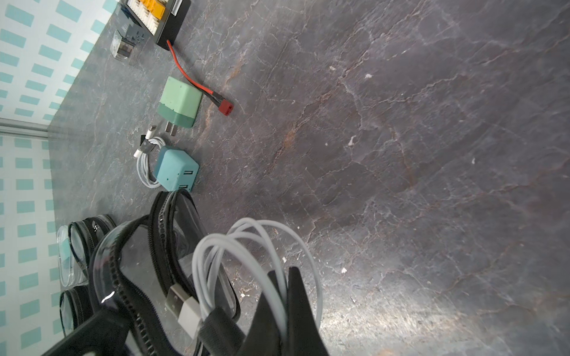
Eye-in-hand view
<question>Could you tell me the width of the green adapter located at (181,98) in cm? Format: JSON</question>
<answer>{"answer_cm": 4.5}</answer>
